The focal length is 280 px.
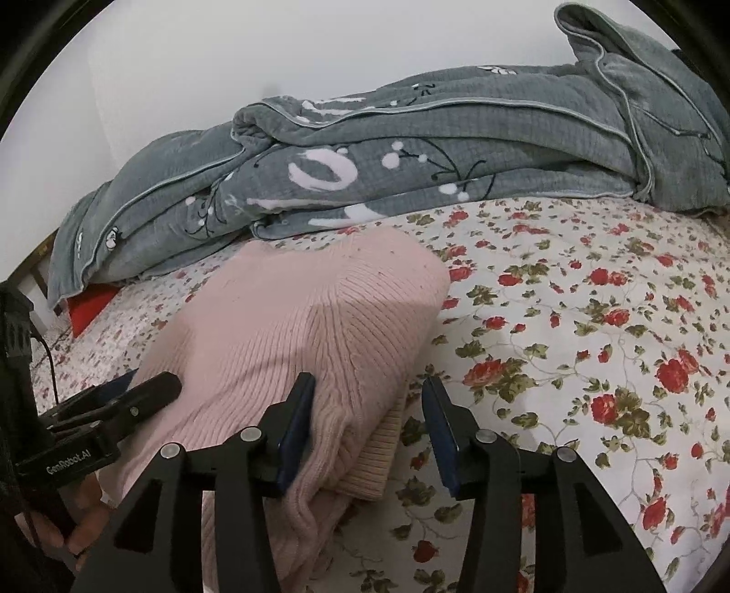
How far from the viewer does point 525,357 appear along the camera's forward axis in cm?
13.8

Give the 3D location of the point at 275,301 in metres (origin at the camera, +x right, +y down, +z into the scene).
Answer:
(-0.058, -0.006, 0.167)

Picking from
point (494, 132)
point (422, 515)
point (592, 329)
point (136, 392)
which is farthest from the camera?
point (494, 132)

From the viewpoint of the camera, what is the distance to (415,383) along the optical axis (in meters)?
0.15

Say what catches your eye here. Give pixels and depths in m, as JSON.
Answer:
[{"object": "cream ribbed hem", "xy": [383, 460], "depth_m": 0.102}]

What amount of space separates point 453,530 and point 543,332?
4.77 inches

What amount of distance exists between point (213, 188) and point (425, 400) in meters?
0.47

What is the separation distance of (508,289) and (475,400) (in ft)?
0.32

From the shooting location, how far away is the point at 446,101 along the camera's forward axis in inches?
10.50

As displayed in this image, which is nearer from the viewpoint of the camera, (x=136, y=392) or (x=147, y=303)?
(x=136, y=392)

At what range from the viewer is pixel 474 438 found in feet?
0.24

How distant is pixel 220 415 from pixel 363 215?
29.9cm

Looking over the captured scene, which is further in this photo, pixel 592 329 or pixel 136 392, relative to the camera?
pixel 592 329

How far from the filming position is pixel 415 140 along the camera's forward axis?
11.82 inches

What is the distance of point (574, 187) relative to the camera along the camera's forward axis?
26.7cm

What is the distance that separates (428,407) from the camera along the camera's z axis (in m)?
0.10

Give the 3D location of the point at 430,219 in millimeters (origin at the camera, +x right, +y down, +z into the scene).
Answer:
(70, -108, 313)

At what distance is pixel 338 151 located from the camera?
330 mm
